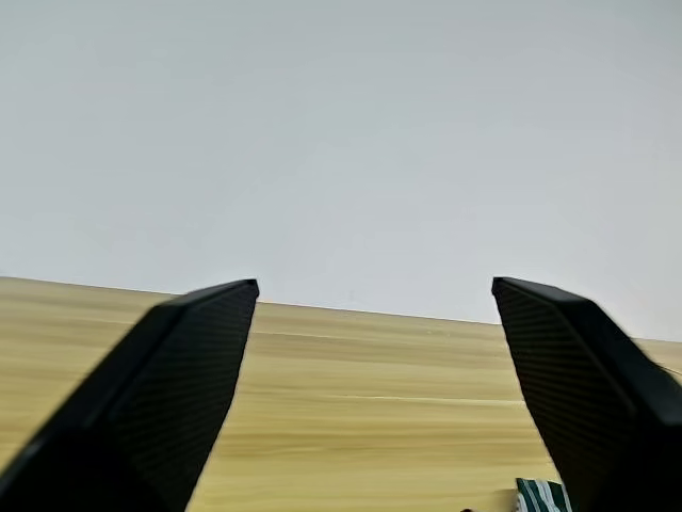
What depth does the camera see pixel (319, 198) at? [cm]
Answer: about 63.9 cm
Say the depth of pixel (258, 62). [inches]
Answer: about 22.2 in
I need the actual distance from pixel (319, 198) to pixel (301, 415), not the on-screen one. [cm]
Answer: about 41.6 cm
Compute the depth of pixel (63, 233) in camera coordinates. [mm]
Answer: about 590 mm
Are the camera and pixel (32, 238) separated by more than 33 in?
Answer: no
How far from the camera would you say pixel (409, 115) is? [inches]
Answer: about 24.6 in
